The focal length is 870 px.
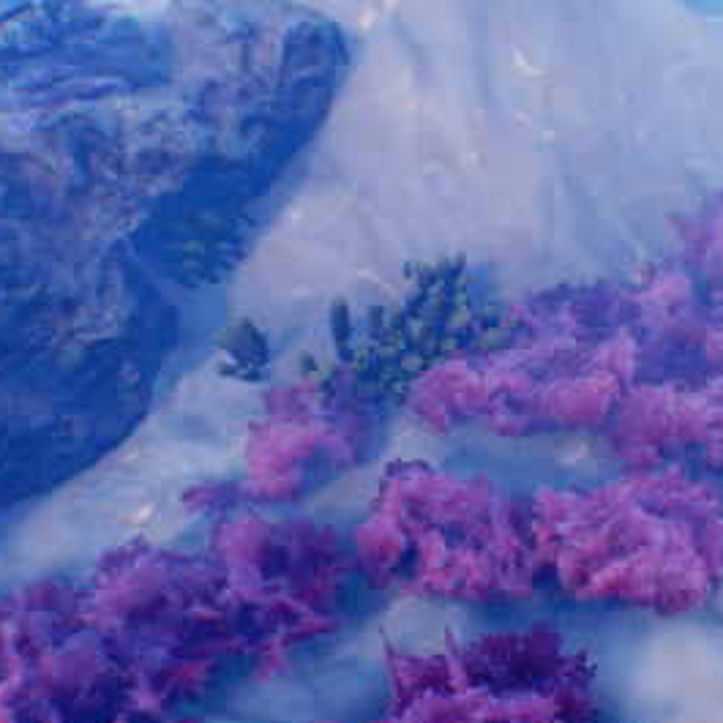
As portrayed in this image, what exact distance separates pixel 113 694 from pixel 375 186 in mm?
5323

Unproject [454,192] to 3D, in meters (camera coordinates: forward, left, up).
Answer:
(8.59, -0.97, 1.69)

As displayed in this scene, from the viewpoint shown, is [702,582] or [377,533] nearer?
[702,582]

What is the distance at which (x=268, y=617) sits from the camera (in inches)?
215

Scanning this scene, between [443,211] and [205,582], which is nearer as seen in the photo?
[205,582]

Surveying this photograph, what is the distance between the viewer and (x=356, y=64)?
8.93 metres

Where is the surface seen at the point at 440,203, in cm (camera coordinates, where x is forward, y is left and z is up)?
(858, -83, 157)

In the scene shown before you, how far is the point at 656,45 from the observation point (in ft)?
30.9

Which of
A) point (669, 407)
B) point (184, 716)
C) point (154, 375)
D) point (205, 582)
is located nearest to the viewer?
point (184, 716)

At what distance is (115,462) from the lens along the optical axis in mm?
7803

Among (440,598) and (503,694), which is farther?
(440,598)

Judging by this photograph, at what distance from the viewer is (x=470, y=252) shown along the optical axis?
335 inches

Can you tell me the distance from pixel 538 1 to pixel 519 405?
4549mm

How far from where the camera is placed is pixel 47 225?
7.60 m

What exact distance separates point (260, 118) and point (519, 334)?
3.21 meters

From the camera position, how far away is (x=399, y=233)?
8578mm

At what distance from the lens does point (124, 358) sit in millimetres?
7882

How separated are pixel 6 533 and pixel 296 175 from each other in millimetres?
4182

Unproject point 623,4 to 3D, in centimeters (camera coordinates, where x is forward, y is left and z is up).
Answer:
(949, -300, 406)

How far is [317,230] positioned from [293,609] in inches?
169

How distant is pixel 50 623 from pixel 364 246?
4550mm

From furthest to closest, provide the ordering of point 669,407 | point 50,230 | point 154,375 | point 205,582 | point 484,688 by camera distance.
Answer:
point 154,375
point 50,230
point 669,407
point 205,582
point 484,688

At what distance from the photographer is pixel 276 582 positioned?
5611 mm
